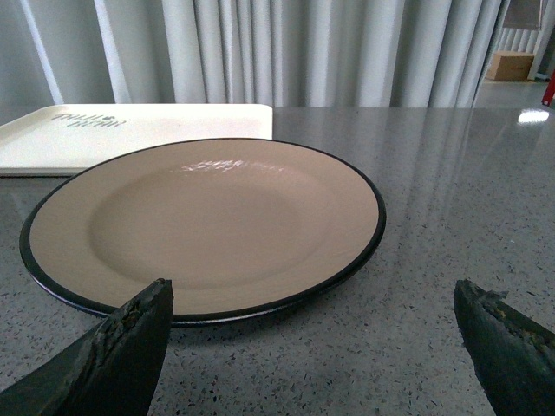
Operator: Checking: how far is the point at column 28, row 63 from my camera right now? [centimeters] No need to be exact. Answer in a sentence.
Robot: From where the picture was taken, the point at column 28, row 63 is about 64cm away.
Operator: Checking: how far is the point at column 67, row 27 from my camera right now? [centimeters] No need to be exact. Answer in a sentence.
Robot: From where the picture was taken, the point at column 67, row 27 is about 60cm away.
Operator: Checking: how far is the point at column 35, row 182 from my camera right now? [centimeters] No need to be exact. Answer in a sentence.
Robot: From where the picture was taken, the point at column 35, row 182 is about 37cm away.
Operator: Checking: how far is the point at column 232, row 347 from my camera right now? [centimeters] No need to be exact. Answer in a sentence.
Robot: From where the picture was taken, the point at column 232, row 347 is about 18cm away.
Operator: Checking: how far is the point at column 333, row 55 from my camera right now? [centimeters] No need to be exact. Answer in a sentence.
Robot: From where the picture was taken, the point at column 333, row 55 is about 61cm away.
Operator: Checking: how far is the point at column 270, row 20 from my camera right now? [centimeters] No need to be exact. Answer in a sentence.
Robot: From where the picture was taken, the point at column 270, row 20 is about 57cm away.
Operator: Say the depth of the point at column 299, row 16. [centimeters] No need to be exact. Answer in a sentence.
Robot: Along the camera's viewing axis, the point at column 299, row 16 is 59cm out.
